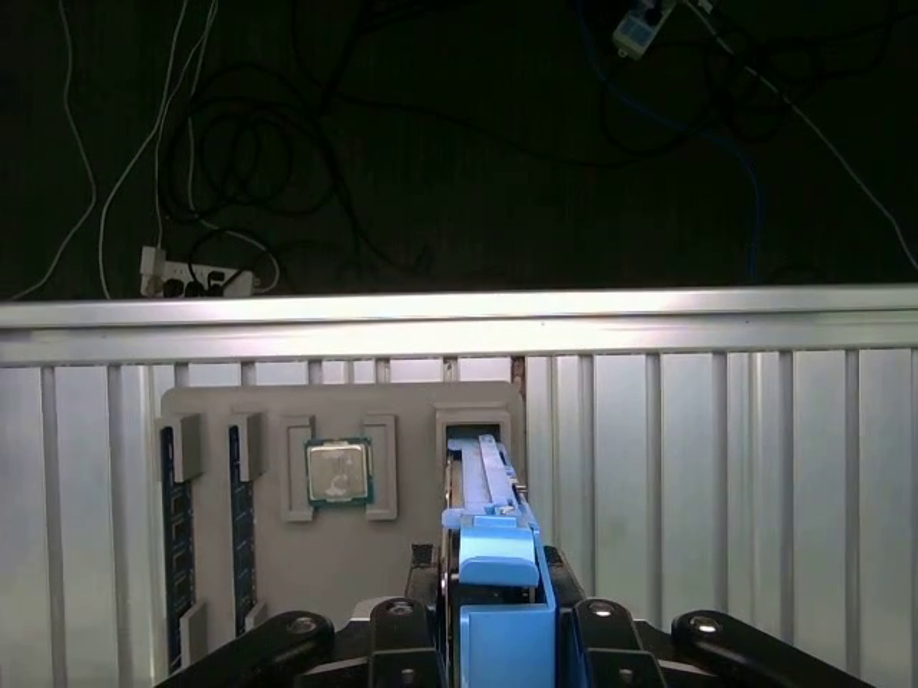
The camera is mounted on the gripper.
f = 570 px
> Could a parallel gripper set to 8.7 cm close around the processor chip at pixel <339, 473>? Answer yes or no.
Yes
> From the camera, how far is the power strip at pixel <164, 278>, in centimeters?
~114.1 cm
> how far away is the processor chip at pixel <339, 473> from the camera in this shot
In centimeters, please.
~31.3 cm
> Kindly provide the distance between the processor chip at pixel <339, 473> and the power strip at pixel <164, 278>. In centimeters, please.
~100.7 cm
